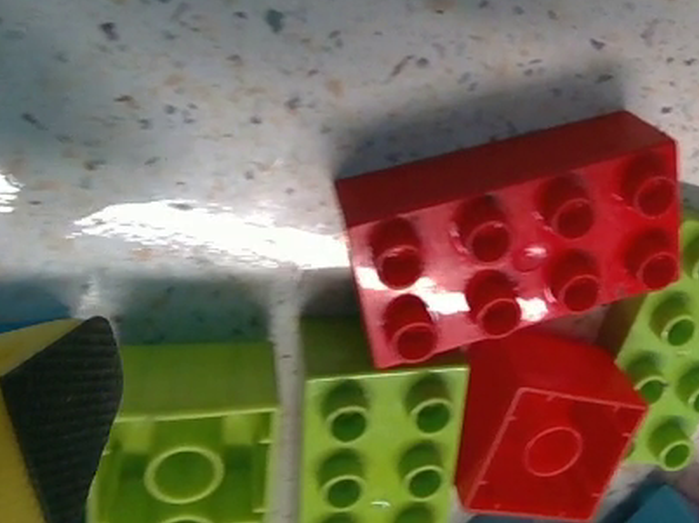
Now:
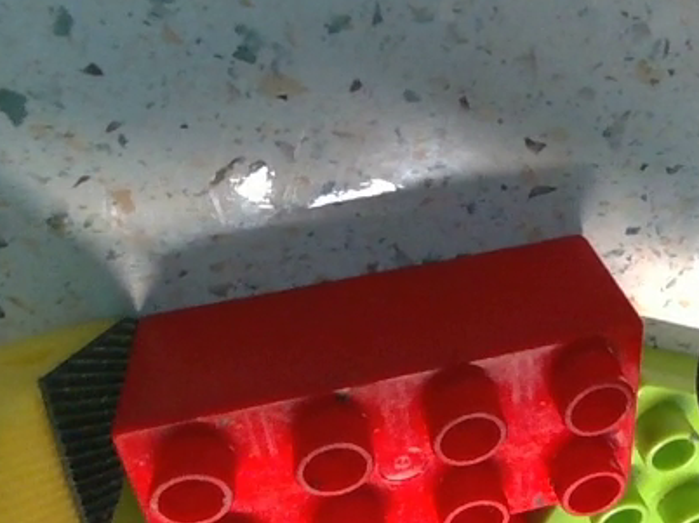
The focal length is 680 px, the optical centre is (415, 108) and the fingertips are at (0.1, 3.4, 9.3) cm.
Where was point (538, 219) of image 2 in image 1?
[601, 100]
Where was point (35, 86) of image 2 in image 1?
[289, 6]
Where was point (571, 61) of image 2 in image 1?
out of view
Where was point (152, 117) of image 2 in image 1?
[357, 27]
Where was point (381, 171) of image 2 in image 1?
[499, 64]
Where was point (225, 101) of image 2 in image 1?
[404, 15]
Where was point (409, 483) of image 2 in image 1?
[531, 273]
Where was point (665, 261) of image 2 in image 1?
[690, 135]
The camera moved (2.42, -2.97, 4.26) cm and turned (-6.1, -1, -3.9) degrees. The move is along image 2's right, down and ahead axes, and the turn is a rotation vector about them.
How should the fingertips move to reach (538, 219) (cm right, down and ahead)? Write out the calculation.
Same point in image 1: (601, 100)
Lens distortion: small
Without the rotation = (601, 100) rotated by (6.1, 1, 3.9) degrees = (618, 40)
Disparity in y = 40 - 219 = -179 px
Pixels from centre = 40 - 108 = -68 px
Depth = (focal length * move down - pixels from centre * move ahead) / disparity = (680 * (-2.97) - (-68) * 4.26) / (-179) = (-2019.6 - (-289.68)) / (-179) = -1729.92 / (-179) = 9.7 cm
Right of the camera = (x - centre x) * depth / focal length = (538 - 415) * 9.7 / 680 = 1.8 cm
Down from the camera = (y - centre y) * depth / focal length = (219 - 108) * 9.7 / 680 = 1.6 cm
Offset = (right, down, depth) - fingertips = (1.8, 1.6, 9.7) - (0.1, 3.4, 9.3) = (1.7, -1.8, 0.4) cm
If I closed now, would that point be between the fingertips? maybe
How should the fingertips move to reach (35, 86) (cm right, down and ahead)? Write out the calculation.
Same point in image 1: (289, 6)
Lens distortion: small
Without the rotation = (289, 6) rotated by (6.1, 1, 3.9) degrees = (308, -77)
Disparity in x = 308 - 35 = 273 px
Pixels from centre = 308 - 415 = -107 px
Depth = (focal length * move right - pixels from centre * move ahead) / disparity = (680 * 2.42 - (-107) * 4.26) / 273 = (1645.6 - (-455.82)) / 273 = 2101.42 / 273 = 7.7 cm
Right of the camera = (x - centre x) * depth / focal length = (35 - 415) * 7.7 / 680 = -4.3 cm
Down from the camera = (y - centre y) * depth / focal length = (86 - 108) * 7.7 / 680 = -0.2 cm
Offset = (right, down, depth) - fingertips = (-4.3, -0.2, 7.7) - (0.1, 3.4, 9.3) = (-4.4, -3.6, -1.6) cm
If I closed now, would that point be between the fingertips? no
